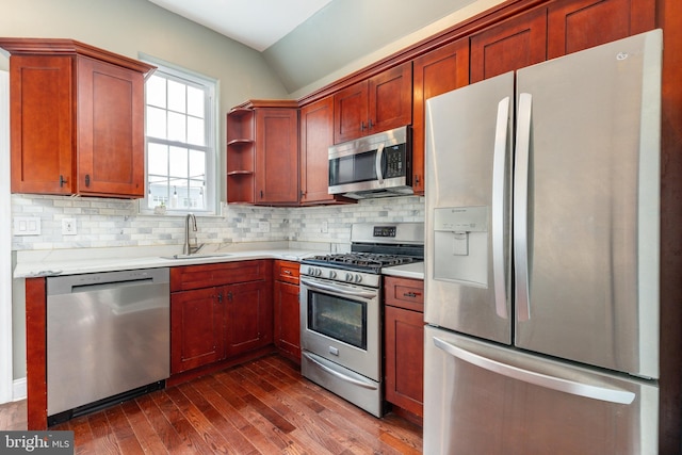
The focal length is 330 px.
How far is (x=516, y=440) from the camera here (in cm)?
127

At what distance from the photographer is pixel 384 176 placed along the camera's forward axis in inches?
97.9

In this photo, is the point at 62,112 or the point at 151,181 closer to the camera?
the point at 62,112

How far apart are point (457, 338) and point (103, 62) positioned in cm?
292

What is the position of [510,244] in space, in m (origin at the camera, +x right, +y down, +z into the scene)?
(0.66, 0.07, 1.28)

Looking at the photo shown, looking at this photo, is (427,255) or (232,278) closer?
(427,255)

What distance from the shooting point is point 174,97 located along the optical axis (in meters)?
3.25

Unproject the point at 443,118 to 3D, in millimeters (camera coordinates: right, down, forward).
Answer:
(480, -507, 1536)

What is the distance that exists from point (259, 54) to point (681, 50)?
141 inches

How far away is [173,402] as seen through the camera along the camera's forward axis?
228 centimetres

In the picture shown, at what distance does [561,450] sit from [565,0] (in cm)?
207

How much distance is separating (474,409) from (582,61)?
1.40 meters

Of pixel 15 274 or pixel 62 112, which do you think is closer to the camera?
pixel 15 274

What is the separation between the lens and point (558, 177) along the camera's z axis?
1187 mm

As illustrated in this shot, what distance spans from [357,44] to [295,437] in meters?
3.22

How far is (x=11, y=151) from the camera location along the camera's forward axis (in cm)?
223

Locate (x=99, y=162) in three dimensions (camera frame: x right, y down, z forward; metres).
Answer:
(-1.73, -0.47, 2.37)

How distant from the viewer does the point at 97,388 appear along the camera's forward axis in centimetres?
212

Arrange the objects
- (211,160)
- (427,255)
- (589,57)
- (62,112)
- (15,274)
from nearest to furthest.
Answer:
(589,57), (427,255), (15,274), (62,112), (211,160)

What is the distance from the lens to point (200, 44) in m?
3.30

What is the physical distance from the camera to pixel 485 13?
6.47 ft

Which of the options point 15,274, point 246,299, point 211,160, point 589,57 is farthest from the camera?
point 211,160

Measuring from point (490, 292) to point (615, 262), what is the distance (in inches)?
16.7
